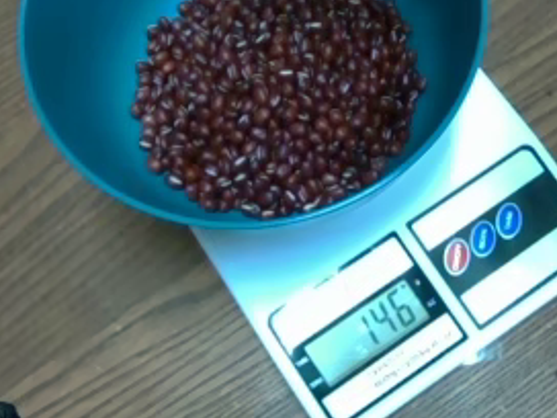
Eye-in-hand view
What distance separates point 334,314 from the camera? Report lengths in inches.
11.3 in
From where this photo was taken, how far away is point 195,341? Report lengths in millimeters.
311 mm
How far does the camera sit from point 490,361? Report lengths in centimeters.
28.9 cm
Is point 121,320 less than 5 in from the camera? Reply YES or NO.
NO
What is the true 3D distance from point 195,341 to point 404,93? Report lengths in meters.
0.146 m
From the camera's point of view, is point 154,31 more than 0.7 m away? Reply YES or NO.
NO
